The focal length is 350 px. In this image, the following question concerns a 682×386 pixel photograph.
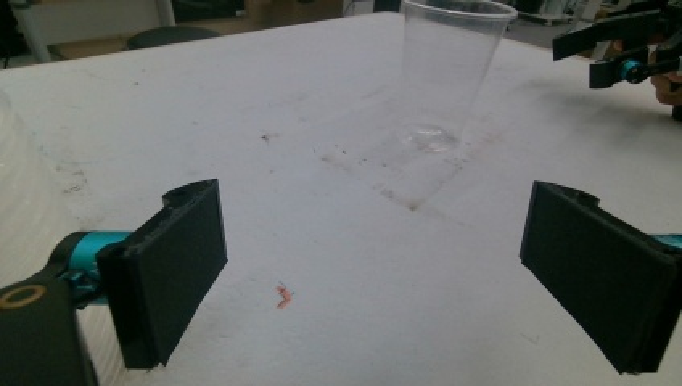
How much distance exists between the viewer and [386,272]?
0.536 ft

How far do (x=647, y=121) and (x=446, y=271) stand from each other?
0.325 meters

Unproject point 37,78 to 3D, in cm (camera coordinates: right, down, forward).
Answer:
(-26.6, -10.1, 30.4)

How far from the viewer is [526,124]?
0.310m

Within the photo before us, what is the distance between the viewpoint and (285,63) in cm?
38.8

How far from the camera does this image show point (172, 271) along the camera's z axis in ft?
0.224

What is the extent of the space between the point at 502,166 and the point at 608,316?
0.195 m

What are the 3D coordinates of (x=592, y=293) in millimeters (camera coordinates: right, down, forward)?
(53, 21, 73)

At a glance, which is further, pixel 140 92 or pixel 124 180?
pixel 140 92

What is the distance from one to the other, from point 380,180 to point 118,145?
0.575ft

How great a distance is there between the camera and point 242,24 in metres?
2.531

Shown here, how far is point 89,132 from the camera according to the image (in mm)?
240

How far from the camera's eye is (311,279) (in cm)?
15.7

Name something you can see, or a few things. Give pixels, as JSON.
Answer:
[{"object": "clear cup", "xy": [451, 73]}]

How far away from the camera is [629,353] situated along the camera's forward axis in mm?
64

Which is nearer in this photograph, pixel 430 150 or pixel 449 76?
pixel 449 76

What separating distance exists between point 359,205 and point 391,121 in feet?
0.382

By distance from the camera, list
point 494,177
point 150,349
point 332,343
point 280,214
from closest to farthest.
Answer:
1. point 150,349
2. point 332,343
3. point 280,214
4. point 494,177
